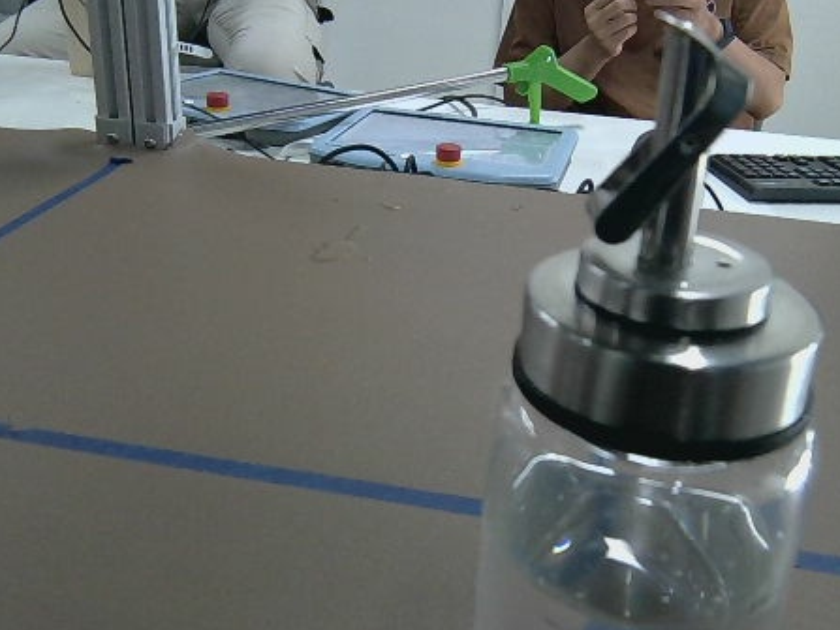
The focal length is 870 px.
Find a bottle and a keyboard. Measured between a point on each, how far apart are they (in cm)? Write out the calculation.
Bottle: pixel (651, 467), depth ≈ 13.7 cm
Keyboard: pixel (763, 177), depth ≈ 105.4 cm
Offset in the image plane ≈ 39.2 cm
Depth offset = 105.4 - 13.7 = 91.7 cm
Total distance = √(offset in the image plane² + depth offset²) = √(39.2² + 91.7²) = 99.7 cm
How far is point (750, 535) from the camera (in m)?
0.142
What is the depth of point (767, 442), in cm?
13.8
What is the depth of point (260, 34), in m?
1.512
